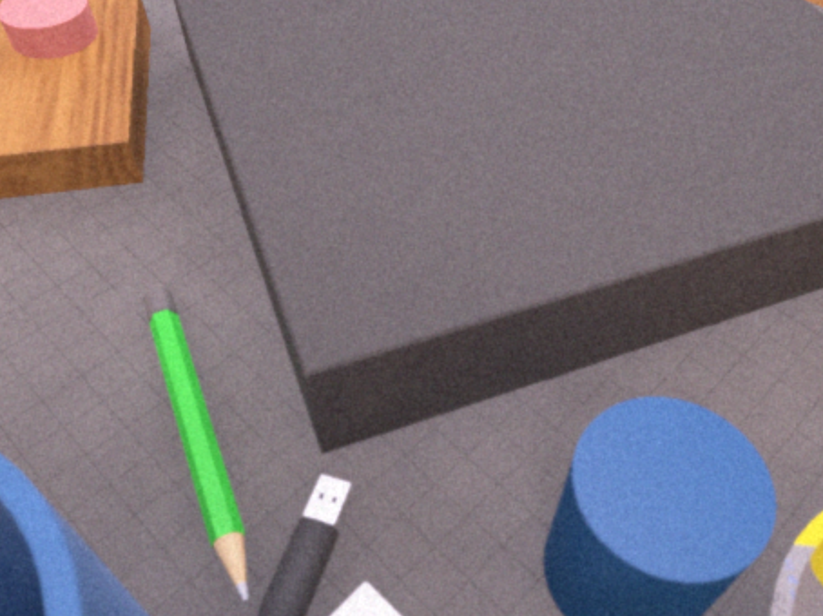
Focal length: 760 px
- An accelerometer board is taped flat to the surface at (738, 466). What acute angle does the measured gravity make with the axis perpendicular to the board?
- about 0°
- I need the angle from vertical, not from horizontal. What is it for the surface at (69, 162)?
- about 0°
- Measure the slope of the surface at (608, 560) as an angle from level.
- about 89°
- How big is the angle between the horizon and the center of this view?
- about 51°
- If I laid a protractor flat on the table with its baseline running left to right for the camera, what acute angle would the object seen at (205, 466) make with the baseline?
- about 67°
